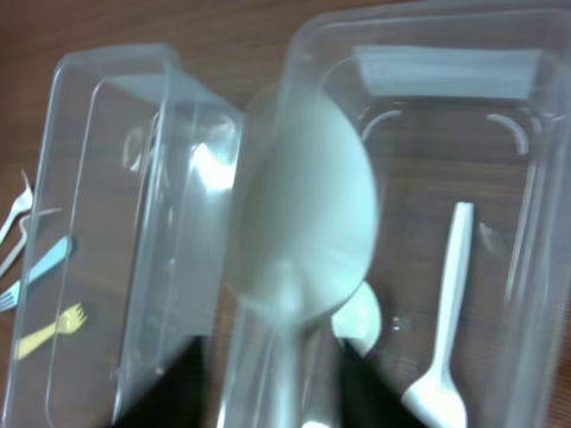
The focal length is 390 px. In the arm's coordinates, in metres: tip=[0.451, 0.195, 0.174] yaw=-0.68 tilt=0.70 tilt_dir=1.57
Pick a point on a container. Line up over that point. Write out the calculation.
Container: at (466, 82)
Where the gripper would land: (400, 288)
Gap right in the image: about 0.046 m
Gap up in the image: about 0.125 m
Image right, in the arm's axes = (cos(yaw), sin(yaw)) = (cos(-0.68), sin(-0.68)) = (0.778, -0.629)
Image up, in the arm's axes = (-sin(yaw), cos(yaw)) = (0.629, 0.778)
Move = gap right * image right + gap up * image up = 0.046 * (0.778, -0.629) + 0.125 * (0.629, 0.778) = (0.114, 0.068) m
New position = tip + move = (0.451, 0.195) + (0.114, 0.068) = (0.565, 0.263) m
Length of the move = sqrt(0.114^2 + 0.068^2) = 0.133 m
Already lined up (within 0.02 m)? 0.133 >= 0.02, so no
